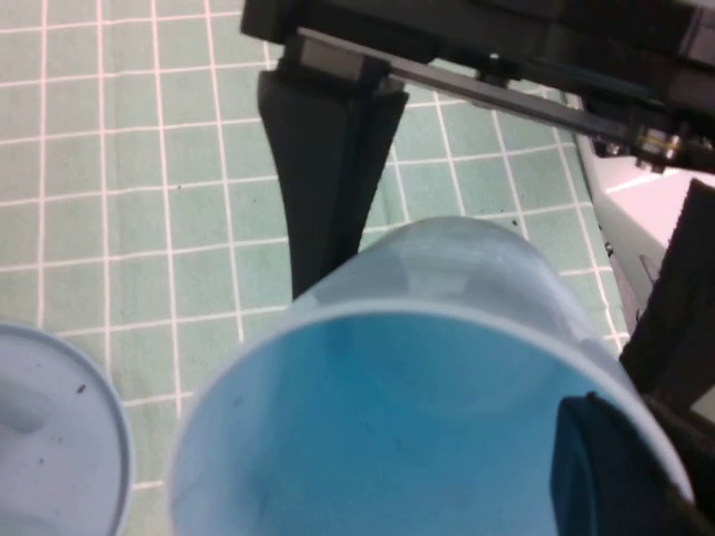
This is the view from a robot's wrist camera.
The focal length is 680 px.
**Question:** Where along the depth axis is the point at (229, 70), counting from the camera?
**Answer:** 0.494 metres

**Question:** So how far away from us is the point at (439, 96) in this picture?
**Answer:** 0.497 metres

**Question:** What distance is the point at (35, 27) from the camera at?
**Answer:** 0.497 metres

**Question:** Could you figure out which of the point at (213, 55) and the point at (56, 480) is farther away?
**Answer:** the point at (213, 55)

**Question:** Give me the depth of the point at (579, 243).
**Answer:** 0.457 metres

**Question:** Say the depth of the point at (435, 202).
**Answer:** 0.462 metres

